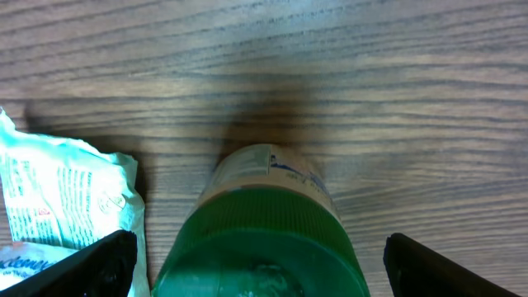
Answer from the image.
If I nudge the green-lidded jar at pixel x=262, y=247 away from the packet at pixel x=72, y=198, which way does it travel in the photo, right or left? Answer: right
To crop this photo so the packet at pixel x=72, y=198 stays in but the green-lidded jar at pixel x=262, y=247 is cut off, which side should I trim from, right or left? Answer: right
